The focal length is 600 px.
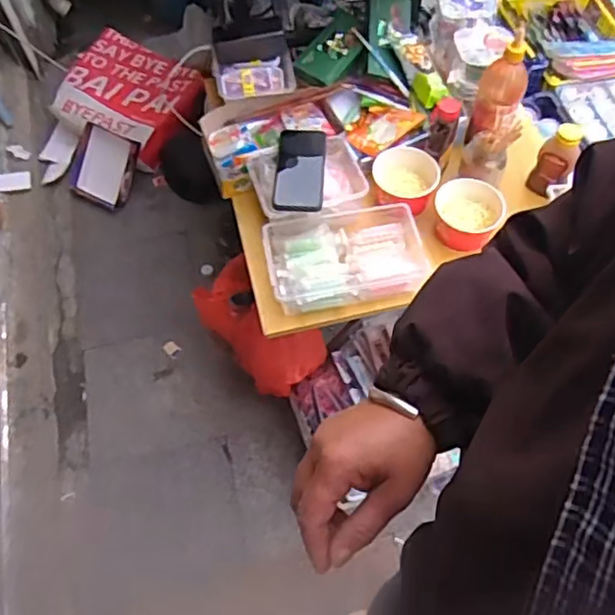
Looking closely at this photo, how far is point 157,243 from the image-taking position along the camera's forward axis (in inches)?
63.25

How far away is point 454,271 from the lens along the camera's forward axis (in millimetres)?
411

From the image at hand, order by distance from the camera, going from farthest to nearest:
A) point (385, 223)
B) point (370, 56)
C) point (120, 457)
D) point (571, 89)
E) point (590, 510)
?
point (571, 89)
point (120, 457)
point (370, 56)
point (385, 223)
point (590, 510)

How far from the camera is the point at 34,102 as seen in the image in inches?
74.55

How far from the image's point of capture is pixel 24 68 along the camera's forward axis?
187.0 centimetres

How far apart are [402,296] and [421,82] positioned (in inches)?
16.02

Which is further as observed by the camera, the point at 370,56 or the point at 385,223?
the point at 370,56

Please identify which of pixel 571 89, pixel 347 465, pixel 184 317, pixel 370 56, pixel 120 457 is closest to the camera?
pixel 347 465

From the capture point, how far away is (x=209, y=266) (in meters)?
1.56

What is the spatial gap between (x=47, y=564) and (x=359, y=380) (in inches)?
27.86

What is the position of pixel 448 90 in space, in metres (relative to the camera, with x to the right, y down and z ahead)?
(0.267, -0.404, 1.104)

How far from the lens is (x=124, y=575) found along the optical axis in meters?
1.22

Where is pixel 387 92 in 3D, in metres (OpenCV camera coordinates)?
(0.155, -0.402, 1.117)

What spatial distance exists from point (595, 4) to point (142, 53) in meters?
1.44

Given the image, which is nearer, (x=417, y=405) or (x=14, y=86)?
(x=417, y=405)

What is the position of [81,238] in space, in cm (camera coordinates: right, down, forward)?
(-58.5, -18.3, 161.4)

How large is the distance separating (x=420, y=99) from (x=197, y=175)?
2.367 ft

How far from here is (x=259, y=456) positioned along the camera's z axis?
134.3 cm

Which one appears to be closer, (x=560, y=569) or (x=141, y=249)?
(x=560, y=569)

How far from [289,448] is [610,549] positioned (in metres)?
1.20

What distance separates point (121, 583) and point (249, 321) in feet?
1.89

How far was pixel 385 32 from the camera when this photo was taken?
1097 millimetres

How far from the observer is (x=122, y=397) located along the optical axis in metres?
1.40
